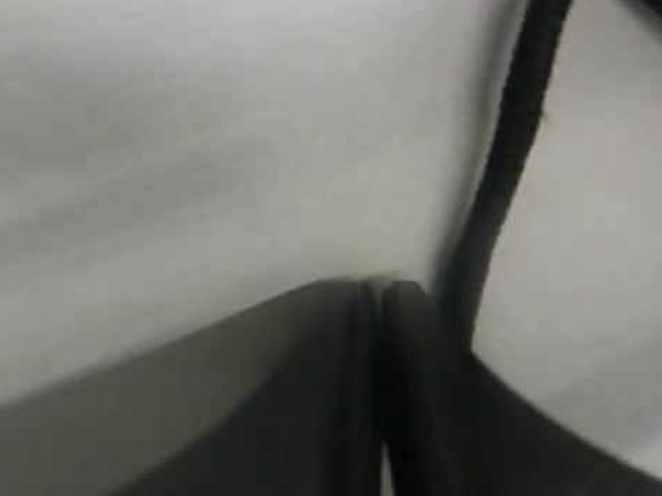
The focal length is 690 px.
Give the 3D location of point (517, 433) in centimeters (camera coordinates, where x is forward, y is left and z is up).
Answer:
(7.2, -1.9, -1.8)

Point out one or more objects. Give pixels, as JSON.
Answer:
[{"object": "strand", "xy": [510, 156]}]

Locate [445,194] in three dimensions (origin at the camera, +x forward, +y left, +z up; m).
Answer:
(0.124, -0.021, 0.010)

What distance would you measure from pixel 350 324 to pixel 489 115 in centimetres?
4.8

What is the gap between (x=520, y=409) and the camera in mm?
78

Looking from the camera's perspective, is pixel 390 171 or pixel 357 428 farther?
pixel 390 171

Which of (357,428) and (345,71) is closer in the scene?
(357,428)

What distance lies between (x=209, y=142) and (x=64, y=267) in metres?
0.03

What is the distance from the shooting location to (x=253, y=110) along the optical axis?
0.11 m

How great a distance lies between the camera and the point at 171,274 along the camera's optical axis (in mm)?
113

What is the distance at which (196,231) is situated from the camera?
11.2 centimetres

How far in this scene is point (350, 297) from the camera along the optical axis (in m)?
0.11

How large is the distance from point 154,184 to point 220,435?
0.159 feet

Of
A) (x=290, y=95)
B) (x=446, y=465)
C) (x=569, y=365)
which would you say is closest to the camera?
(x=446, y=465)

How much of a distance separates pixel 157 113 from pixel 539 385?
8.7cm

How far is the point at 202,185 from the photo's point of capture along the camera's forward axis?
0.11m

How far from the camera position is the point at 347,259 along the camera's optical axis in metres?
0.12

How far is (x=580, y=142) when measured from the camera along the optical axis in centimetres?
12.9
